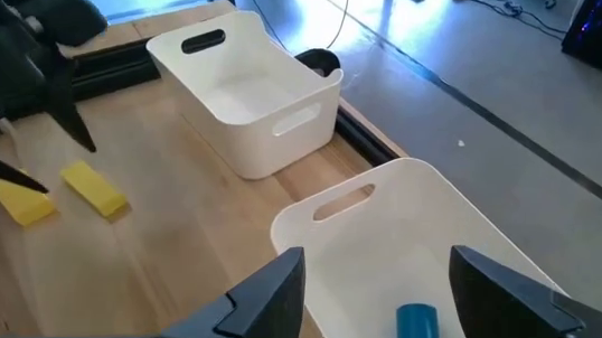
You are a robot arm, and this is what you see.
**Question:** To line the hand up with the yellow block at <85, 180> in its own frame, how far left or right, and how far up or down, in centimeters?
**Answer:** Move the gripper 26.9 cm left and 5.2 cm down.

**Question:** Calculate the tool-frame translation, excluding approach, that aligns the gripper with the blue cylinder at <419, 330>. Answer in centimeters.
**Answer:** Move 4.1 cm right and 12.5 cm down.

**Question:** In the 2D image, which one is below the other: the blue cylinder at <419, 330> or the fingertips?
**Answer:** In the 2D image, the blue cylinder at <419, 330> is below the fingertips.

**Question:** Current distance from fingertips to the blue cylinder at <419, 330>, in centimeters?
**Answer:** Looks like 17.5 cm.

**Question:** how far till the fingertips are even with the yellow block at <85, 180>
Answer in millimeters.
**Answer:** 241 mm forward.

